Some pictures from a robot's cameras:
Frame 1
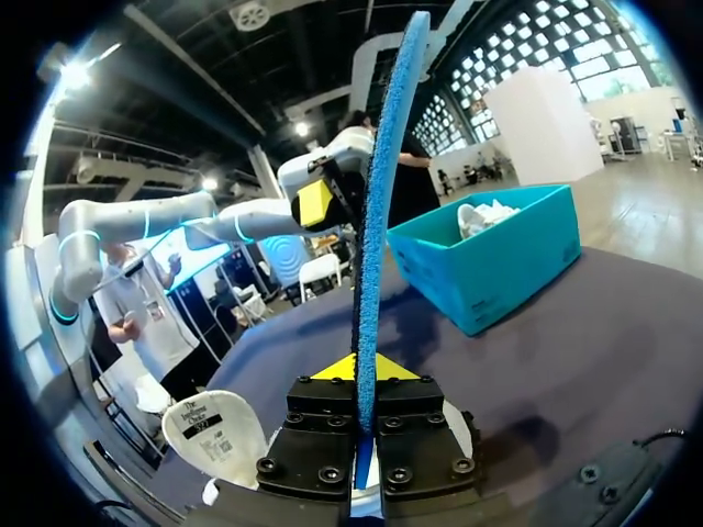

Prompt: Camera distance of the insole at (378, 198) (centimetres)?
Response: The depth is 6.6cm.

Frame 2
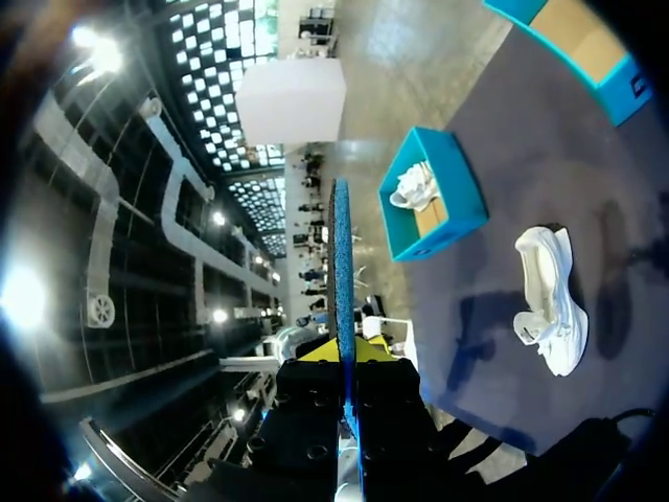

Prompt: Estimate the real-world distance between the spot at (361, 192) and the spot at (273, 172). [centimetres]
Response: About 454.9cm apart.

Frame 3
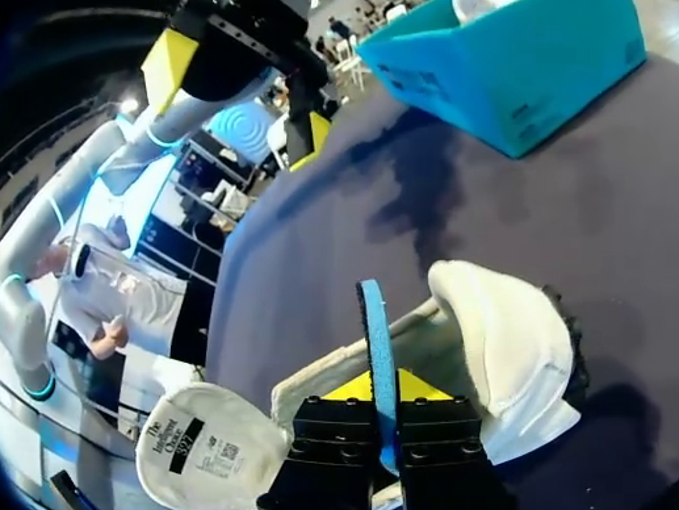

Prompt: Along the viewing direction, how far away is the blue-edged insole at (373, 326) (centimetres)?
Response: That's 9.4cm.

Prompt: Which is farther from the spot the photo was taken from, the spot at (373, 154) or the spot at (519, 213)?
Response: It would be the spot at (373, 154).

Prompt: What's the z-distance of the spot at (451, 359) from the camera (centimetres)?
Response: Looks like 12.6cm.

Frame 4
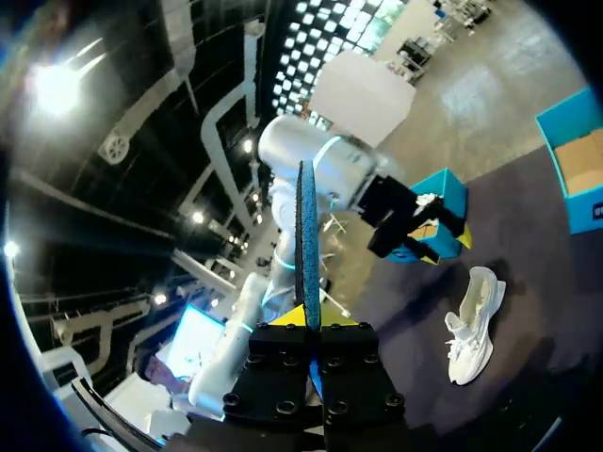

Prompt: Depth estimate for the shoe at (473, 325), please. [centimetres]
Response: About 33.1cm from the camera.

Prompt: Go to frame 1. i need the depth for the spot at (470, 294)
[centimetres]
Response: The spot at (470, 294) sits about 28.1cm away.

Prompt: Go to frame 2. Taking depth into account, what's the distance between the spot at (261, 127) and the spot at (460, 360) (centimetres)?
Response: About 643.2cm, straight-line.

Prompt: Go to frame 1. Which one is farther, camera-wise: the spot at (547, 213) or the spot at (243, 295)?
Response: I'd go with the spot at (243, 295).

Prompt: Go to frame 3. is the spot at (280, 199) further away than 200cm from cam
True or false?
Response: false

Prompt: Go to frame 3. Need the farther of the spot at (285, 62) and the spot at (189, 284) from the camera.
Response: The spot at (189, 284) is further.

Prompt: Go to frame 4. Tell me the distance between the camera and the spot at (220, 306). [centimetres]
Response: Estimated at 577.2cm.

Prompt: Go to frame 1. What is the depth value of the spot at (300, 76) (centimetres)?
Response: The spot at (300, 76) sits about 404.0cm away.

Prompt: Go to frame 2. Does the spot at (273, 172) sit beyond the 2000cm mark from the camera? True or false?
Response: false

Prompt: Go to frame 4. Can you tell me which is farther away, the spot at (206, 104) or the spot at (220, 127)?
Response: The spot at (220, 127) is the more distant one.

